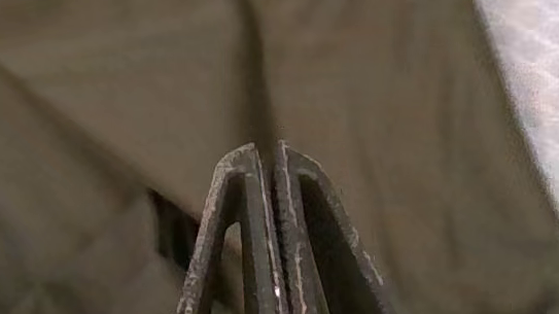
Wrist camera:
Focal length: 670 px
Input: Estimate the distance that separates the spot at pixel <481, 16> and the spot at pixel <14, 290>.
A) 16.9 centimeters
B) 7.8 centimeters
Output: A
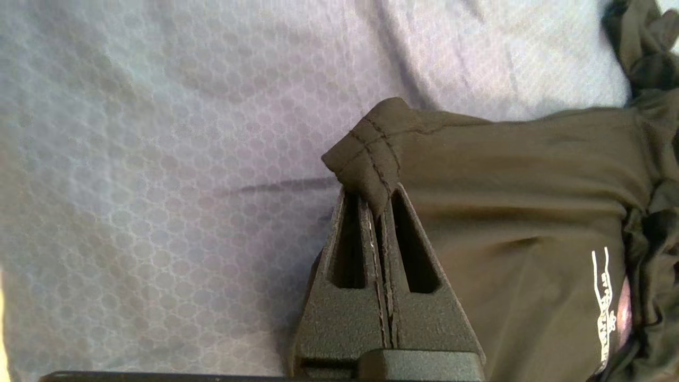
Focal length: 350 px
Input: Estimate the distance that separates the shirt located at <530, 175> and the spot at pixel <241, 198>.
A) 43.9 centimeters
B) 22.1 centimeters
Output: B
